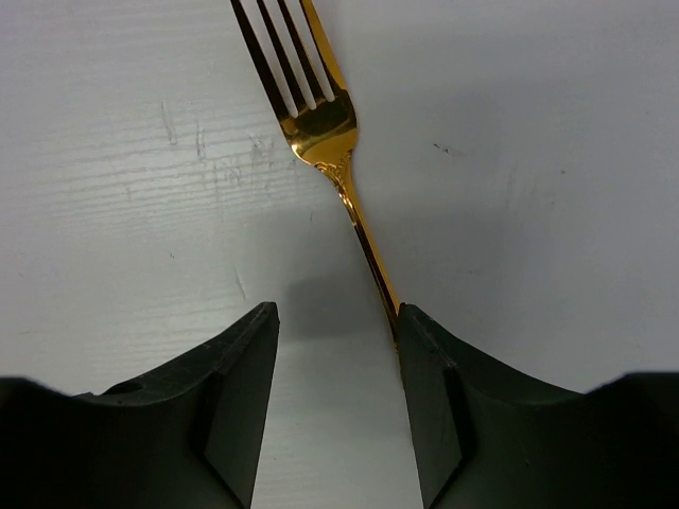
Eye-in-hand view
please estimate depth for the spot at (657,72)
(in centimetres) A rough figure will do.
15

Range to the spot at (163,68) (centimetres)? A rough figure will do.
14

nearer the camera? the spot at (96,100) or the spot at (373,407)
spot at (96,100)

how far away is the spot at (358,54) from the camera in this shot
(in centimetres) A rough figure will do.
15

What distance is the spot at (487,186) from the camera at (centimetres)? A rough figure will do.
16

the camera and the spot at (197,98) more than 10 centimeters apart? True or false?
True.

